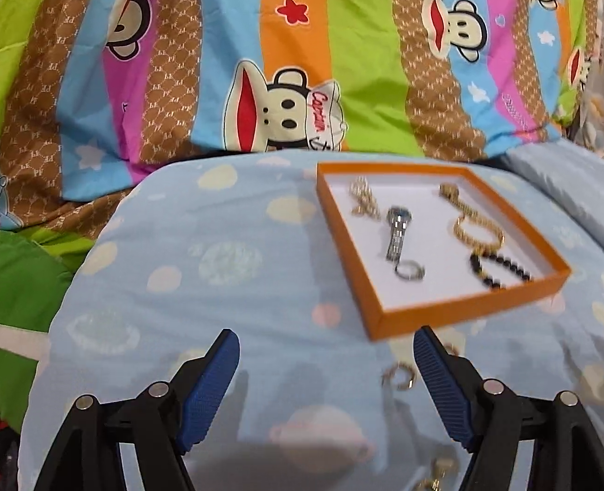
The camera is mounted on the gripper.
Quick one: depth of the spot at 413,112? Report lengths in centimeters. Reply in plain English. Roughly 48 cm from the viewpoint.
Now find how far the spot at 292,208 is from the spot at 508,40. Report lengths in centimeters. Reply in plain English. I'd say 79 cm.
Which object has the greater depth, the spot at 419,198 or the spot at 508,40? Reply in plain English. The spot at 508,40, I'd say.
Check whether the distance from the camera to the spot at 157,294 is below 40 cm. yep
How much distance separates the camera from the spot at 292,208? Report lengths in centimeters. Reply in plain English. Approximately 28 cm.
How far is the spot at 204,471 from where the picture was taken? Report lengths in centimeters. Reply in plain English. About 10 cm from the camera.
